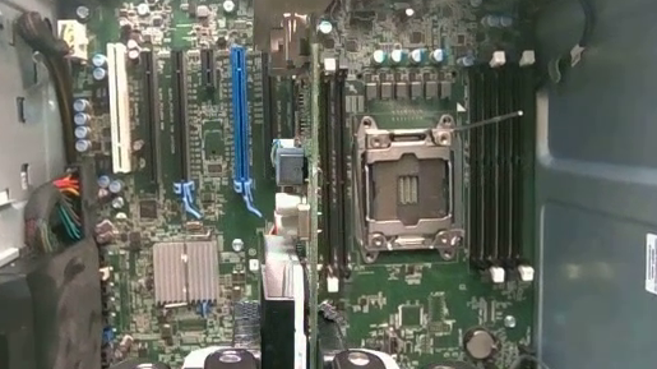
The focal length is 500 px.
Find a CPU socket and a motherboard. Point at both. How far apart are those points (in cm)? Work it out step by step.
CPU socket: at (406, 189), depth ~ 35.1 cm
Motherboard: at (204, 138), depth ~ 34.9 cm
Difference across the image ~ 14.5 cm
Depth difference = 35.1 - 34.9 = 0.2 cm
Total distance = sqrt(difference across the image**2 + depth difference**2) = sqrt(14.5**2 + 0.2**2) = 14.5 cm
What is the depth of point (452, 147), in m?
0.350
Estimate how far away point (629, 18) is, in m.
0.263
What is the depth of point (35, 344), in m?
0.241
